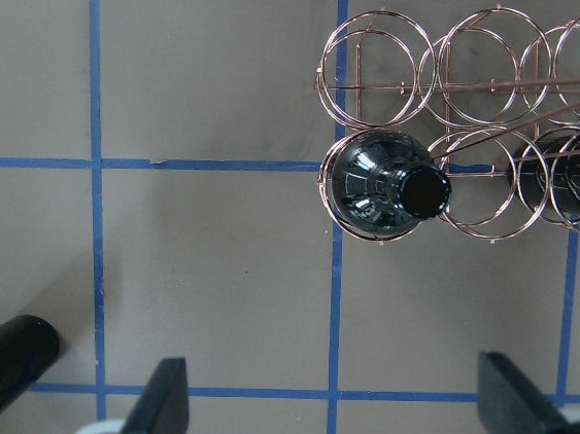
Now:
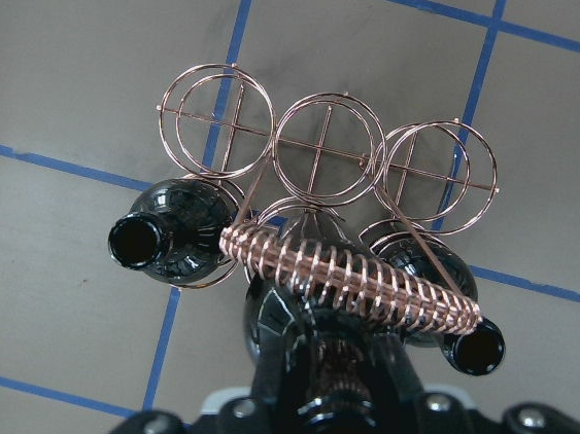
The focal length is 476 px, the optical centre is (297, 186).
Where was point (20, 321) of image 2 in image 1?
[191, 327]
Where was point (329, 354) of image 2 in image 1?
moved
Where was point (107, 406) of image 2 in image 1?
[294, 392]
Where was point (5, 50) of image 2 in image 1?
[123, 66]
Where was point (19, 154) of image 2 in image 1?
[157, 164]
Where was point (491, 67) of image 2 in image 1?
out of view
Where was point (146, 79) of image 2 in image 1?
[264, 61]
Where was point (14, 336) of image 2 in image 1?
[189, 343]
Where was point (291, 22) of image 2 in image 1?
out of view
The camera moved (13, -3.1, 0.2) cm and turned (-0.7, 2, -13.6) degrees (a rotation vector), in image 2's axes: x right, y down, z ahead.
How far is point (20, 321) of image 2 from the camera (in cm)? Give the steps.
Match in image 1: (191, 327)
Lens distortion: small
With the camera's turn undone = (191, 327) rotated by (0.7, -2, 13.6) degrees = (144, 291)
Shift in x = 144 - 20 = 124 px
Pixels from centre = 144 - 297 = -153 px
Depth = (focal length * move right - pixels from centre * move ahead) / shift = (476 * 13 - (-153) * 0.2) / 124 = (6188 - (-30.6)) / 124 = 6218.6 / 124 = 50.2 cm
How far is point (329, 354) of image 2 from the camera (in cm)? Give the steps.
Match in image 1: it moved, so can't triangulate
Depth by eye: about 14.1 cm
